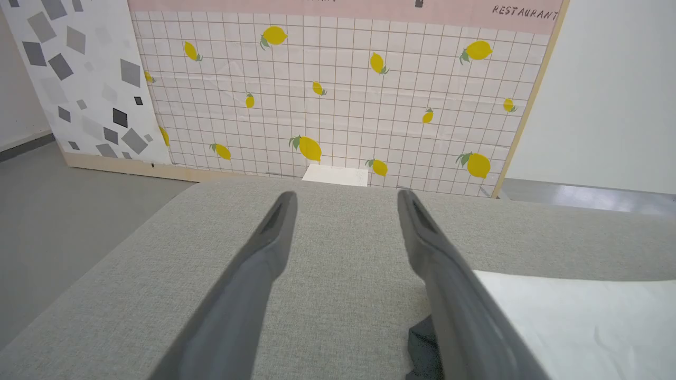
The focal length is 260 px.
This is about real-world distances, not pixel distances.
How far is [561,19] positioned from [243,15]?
894mm

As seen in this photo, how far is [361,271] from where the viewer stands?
278 millimetres

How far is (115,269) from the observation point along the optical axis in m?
0.271

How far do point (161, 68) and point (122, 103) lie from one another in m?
0.242

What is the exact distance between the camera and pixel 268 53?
80.3 centimetres

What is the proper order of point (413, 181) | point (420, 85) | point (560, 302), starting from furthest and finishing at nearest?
point (413, 181)
point (420, 85)
point (560, 302)

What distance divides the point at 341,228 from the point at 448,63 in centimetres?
66.8

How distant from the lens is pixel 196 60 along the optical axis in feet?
2.748

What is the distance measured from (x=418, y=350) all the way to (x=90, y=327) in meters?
0.281

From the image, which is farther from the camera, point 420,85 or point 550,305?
point 420,85

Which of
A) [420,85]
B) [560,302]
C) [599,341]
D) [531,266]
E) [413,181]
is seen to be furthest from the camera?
[413,181]

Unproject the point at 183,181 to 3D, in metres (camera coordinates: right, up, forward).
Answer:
(-0.661, -0.003, 1.116)

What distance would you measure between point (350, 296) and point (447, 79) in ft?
2.450

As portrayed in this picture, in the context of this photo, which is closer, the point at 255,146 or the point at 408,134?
the point at 408,134

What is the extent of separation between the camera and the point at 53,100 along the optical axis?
3.192 feet

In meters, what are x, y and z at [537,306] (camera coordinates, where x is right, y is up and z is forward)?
(0.193, -0.121, 0.239)

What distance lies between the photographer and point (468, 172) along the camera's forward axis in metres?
0.912

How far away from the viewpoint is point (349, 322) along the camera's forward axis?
22.7cm

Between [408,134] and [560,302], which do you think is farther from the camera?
[408,134]

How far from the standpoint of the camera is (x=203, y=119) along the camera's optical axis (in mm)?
942

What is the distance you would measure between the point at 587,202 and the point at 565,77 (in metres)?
0.588

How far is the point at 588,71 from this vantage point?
2.820ft

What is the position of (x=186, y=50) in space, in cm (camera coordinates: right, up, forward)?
(-48.4, 41.9, 82.5)
